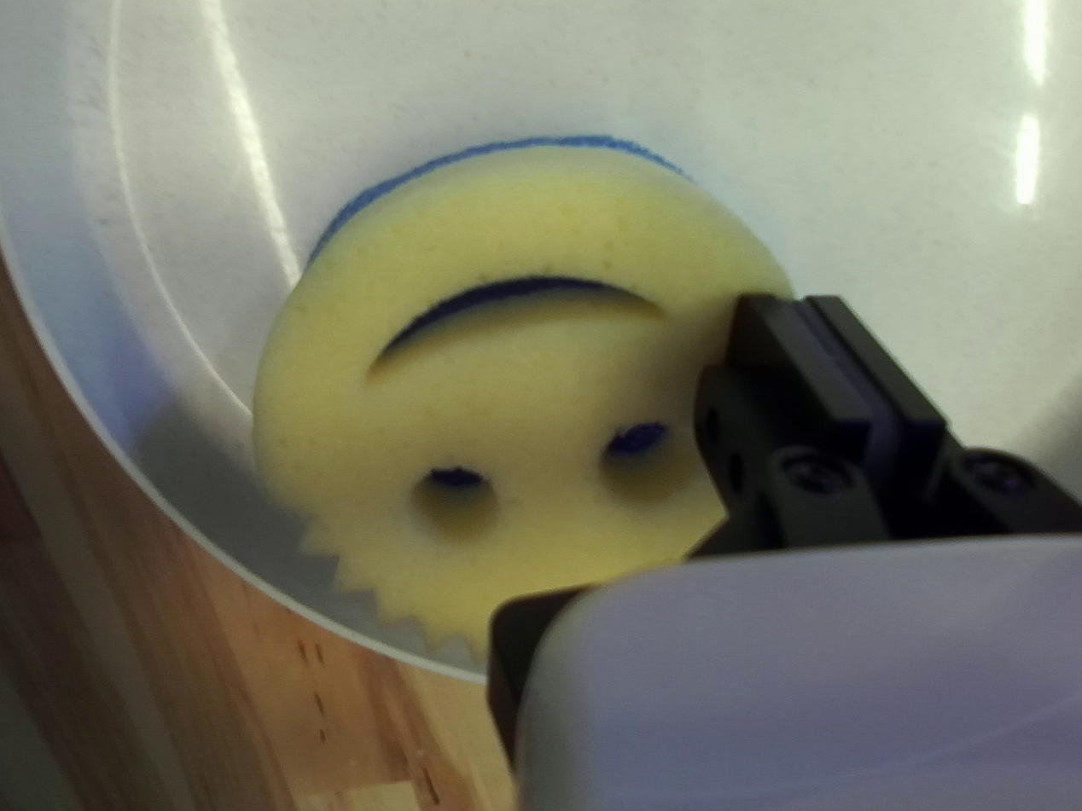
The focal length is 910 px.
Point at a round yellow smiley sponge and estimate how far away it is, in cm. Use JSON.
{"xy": [526, 368], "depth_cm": 15.8}
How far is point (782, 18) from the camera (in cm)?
16.9
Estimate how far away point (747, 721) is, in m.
0.07
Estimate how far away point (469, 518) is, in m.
0.18
